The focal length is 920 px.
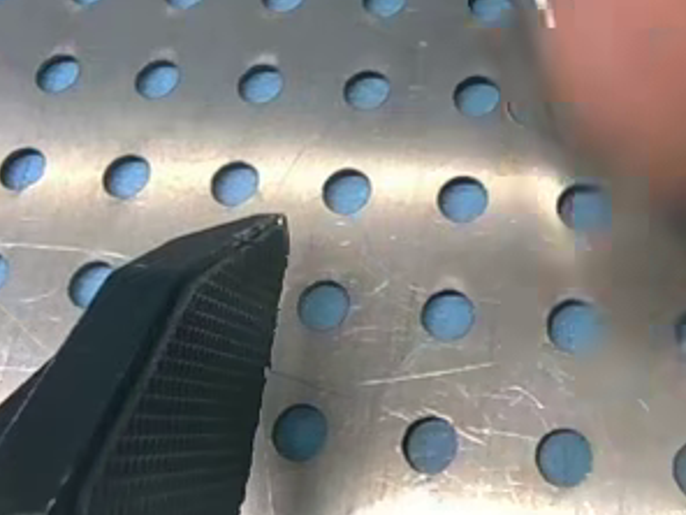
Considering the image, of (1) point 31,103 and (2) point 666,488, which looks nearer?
(2) point 666,488

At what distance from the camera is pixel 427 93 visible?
0.397ft

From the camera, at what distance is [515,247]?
111 millimetres

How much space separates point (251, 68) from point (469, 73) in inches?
1.20

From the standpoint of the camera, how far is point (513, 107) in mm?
117

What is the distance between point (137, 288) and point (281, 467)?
0.036 m

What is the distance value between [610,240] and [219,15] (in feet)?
0.211

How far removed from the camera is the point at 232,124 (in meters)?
0.126

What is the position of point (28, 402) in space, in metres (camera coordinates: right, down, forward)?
(-0.022, 0.010, 0.070)

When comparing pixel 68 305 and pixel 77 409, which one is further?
pixel 68 305

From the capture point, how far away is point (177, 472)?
7.6 cm

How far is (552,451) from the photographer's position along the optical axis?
10.2 centimetres

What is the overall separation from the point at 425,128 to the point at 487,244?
1.8 centimetres

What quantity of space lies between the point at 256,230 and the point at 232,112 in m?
0.038

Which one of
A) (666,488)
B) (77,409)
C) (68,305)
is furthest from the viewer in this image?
(68,305)

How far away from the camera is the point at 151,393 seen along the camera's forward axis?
71 mm

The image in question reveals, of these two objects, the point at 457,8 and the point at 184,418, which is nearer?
the point at 184,418

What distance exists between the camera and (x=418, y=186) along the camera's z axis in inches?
4.59

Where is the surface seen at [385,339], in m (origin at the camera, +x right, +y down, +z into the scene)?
(0.005, 0.009, 0.110)

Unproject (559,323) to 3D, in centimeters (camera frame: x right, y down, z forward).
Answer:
(2.5, 0.8, 10.6)

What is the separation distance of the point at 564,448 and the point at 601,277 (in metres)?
0.020

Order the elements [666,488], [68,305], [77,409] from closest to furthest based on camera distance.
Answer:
[77,409]
[666,488]
[68,305]

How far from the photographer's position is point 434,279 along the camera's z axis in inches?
4.39
